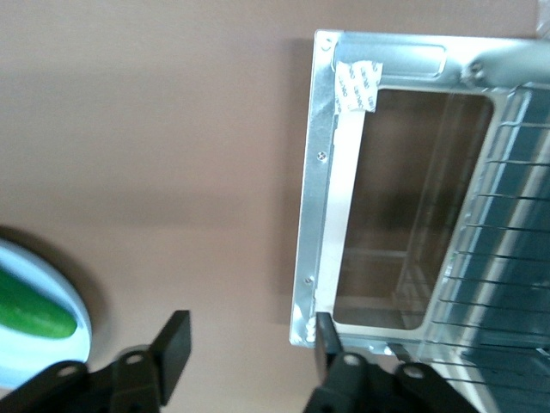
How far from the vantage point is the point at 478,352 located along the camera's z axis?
31.1 centimetres

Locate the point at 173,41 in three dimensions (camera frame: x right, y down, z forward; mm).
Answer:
(-81, -127, 252)

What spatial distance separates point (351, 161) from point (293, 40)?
0.101 meters

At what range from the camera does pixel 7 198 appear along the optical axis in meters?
0.318

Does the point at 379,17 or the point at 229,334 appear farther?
the point at 229,334

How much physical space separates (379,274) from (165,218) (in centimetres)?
22.3

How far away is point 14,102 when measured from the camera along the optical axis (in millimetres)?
277

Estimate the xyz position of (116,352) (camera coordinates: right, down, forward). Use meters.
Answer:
(-0.203, 0.182, 0.411)

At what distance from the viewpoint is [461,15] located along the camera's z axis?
0.238m

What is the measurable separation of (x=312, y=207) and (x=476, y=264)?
0.152m

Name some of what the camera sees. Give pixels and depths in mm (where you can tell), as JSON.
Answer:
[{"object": "plate", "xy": [51, 293], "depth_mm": 361}, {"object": "wire rack", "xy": [507, 259]}]

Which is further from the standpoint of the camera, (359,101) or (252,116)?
(252,116)

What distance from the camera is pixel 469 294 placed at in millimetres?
295

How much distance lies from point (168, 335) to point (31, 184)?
0.920 ft

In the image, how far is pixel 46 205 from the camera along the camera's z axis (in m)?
0.320

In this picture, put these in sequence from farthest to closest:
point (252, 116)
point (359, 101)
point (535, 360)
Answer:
point (535, 360)
point (252, 116)
point (359, 101)

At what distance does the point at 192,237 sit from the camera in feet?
1.084

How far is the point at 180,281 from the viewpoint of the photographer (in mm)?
357
